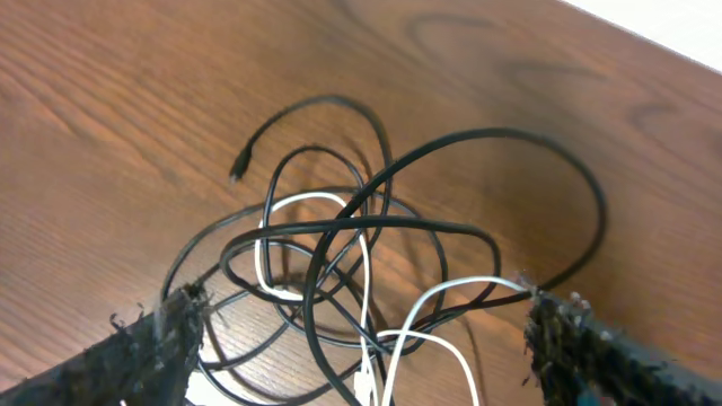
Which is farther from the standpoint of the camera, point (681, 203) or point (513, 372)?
point (681, 203)

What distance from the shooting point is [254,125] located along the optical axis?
0.334 m

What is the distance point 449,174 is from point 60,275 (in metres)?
0.342

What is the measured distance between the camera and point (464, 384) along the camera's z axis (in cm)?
30.2

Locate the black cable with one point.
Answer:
(495, 133)

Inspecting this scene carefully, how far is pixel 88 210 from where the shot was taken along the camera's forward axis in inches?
12.15

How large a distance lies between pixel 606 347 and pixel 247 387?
285 mm

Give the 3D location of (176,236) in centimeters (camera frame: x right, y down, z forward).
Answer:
(-15.4, 3.0, 31.0)

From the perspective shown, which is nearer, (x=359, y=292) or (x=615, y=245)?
(x=359, y=292)

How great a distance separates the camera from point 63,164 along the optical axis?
315 millimetres

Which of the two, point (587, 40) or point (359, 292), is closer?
point (359, 292)

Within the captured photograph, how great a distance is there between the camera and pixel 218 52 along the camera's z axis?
1.134ft

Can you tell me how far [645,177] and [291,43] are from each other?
367 millimetres

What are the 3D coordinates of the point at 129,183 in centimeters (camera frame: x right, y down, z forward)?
(-19.8, -1.6, 31.5)

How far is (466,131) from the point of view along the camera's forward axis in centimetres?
34.8

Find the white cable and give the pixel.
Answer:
(305, 197)

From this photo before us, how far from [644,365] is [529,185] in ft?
0.989

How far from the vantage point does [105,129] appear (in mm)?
323

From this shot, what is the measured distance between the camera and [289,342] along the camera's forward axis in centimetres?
30.0
